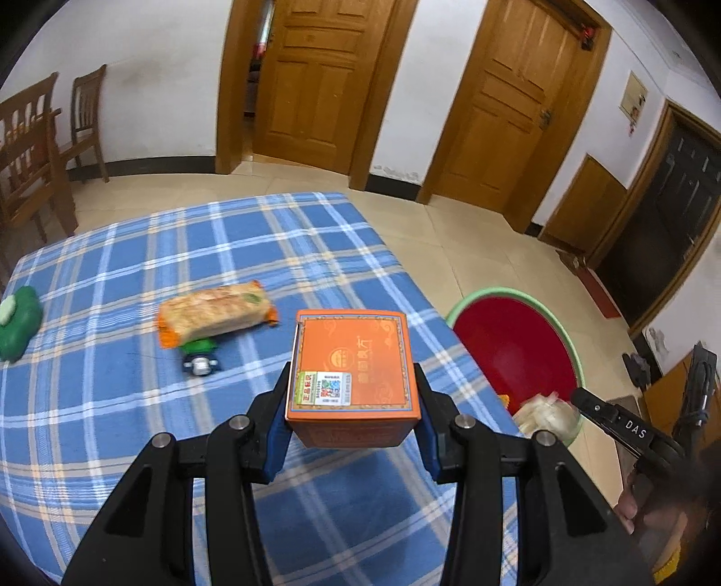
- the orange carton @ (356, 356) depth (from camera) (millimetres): 94
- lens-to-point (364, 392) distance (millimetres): 86
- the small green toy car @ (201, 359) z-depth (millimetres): 175
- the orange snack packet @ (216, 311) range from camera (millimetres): 179
